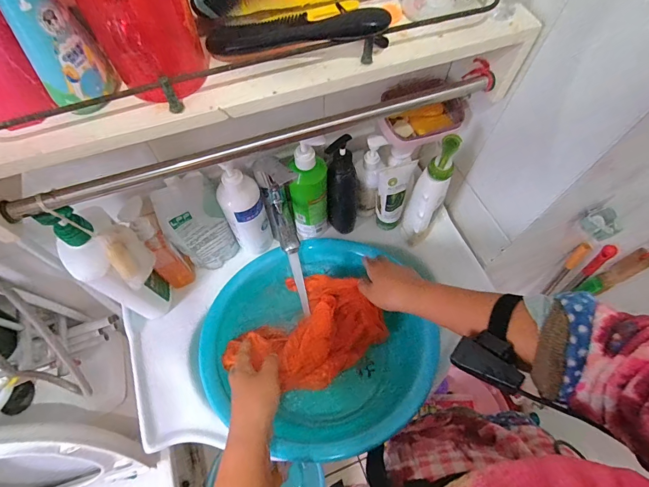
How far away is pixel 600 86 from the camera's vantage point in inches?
14.53

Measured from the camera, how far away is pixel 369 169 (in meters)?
0.606

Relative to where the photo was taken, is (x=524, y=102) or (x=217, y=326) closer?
(x=524, y=102)

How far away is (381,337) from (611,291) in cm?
57.3

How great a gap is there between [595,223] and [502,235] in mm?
139

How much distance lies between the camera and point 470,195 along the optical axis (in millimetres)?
625

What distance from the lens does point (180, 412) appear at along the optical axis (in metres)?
0.573

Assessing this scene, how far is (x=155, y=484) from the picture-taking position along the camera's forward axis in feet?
3.001

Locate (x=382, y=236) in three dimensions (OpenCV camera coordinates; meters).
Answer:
(0.116, -0.013, 0.709)

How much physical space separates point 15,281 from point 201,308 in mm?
314

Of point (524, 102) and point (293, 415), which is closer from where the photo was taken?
point (524, 102)

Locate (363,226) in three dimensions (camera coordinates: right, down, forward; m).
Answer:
(0.078, -0.035, 0.715)

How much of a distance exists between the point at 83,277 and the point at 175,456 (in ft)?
2.444

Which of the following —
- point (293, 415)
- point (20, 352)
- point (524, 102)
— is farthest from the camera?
point (20, 352)

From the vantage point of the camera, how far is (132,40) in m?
0.270

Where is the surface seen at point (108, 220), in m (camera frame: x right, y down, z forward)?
(-0.295, -0.031, 0.484)

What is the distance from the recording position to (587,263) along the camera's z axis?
2.670ft

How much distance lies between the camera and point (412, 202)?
0.597 m

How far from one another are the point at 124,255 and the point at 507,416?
623mm

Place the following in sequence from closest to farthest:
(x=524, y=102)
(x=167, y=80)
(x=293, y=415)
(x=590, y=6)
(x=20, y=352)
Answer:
(x=167, y=80) → (x=590, y=6) → (x=524, y=102) → (x=293, y=415) → (x=20, y=352)

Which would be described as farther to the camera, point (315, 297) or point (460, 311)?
point (315, 297)

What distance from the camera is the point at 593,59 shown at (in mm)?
363

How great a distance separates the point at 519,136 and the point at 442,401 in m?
1.135
